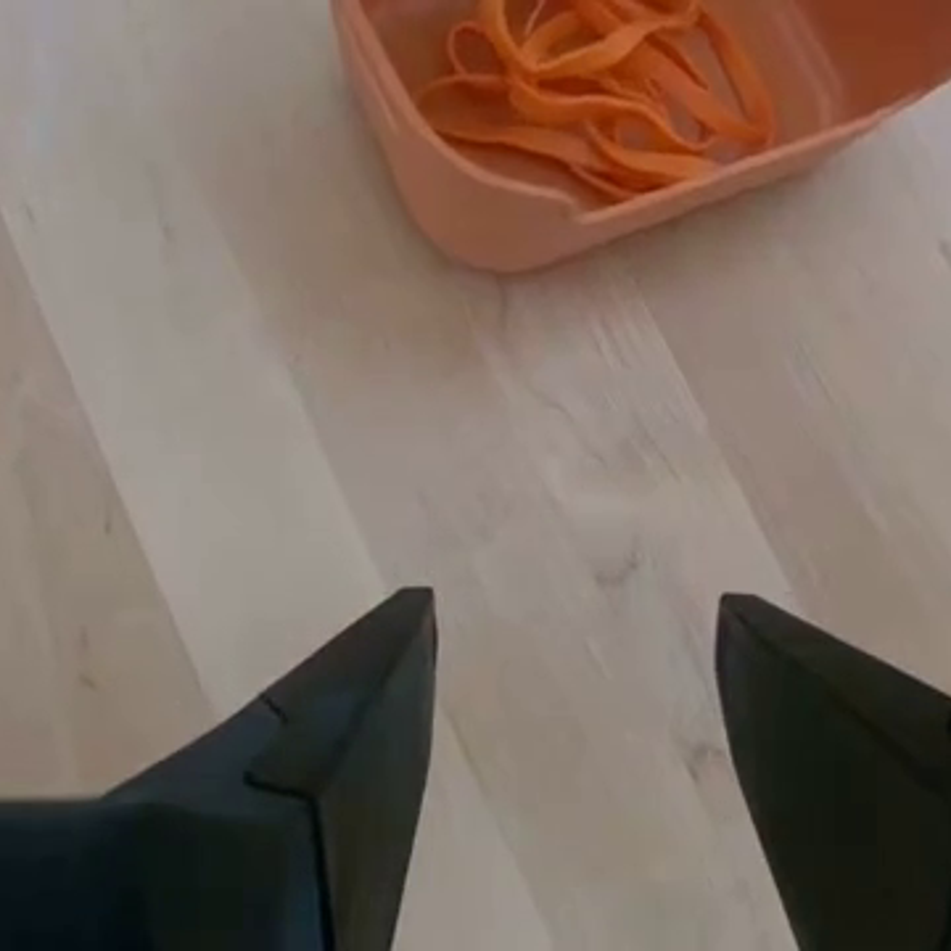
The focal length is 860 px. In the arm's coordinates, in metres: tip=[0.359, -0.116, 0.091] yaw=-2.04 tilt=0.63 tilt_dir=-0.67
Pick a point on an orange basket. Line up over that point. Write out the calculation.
Orange basket: at (851, 54)
Going straight down, the gripper lands at: (487, 656)
Error right in the picture ≈ 0.101 m
Error up in the picture ≈ 0.166 m
Picture right, in the arm's axes = (cos(yaw), sin(yaw)) = (cos(-2.04), sin(-2.04)) = (-0.452, -0.892)
Picture up, in the arm's axes = (-sin(yaw), cos(yaw)) = (0.892, -0.452)
Move = error right × picture right + error up × picture up = 0.101 × (-0.452, -0.892) + 0.166 × (0.892, -0.452) = (0.102, -0.165) m
Target = tip + move = (0.359, -0.116) + (0.102, -0.165) = (0.461, -0.281) m
Length of the move = √(0.102² + (-0.165)²) = 0.194 m
Lined up already (within 0.02 m)? 0.194 ≥ 0.02, so no
